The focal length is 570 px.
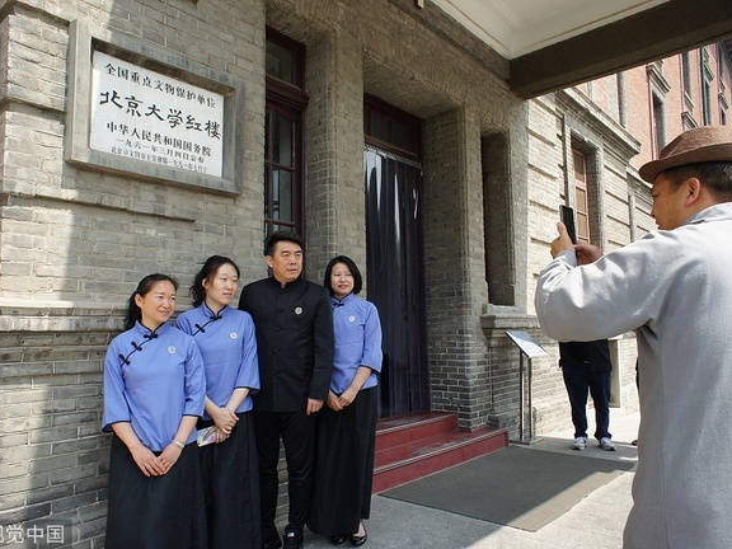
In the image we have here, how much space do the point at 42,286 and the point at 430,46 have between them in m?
4.69

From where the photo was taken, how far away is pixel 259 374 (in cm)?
341

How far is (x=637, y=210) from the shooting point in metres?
12.2

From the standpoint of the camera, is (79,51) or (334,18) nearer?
(79,51)

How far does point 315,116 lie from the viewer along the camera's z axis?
16.5 feet

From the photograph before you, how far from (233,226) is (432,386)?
11.4ft

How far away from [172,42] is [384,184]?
2980 mm

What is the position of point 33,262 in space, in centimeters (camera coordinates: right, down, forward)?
(-175, -6, 300)

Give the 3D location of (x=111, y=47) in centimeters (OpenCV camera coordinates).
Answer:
(-151, -135, 338)

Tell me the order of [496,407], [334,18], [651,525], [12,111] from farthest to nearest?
[496,407], [334,18], [12,111], [651,525]

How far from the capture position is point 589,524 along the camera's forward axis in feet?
13.3

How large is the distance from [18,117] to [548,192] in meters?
6.91

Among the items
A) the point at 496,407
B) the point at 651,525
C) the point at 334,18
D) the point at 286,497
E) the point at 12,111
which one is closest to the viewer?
the point at 651,525

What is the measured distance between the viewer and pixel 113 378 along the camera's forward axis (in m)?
2.74

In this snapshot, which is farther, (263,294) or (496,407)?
(496,407)

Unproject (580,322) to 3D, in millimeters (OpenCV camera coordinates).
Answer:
(567, 126, 1505)

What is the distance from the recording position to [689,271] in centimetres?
142

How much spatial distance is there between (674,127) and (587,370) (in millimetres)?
10974

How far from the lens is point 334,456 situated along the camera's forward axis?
368 cm

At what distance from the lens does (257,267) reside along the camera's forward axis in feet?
13.4

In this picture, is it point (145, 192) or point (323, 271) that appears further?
point (323, 271)

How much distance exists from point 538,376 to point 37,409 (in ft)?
19.8

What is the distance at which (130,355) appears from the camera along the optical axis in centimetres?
278
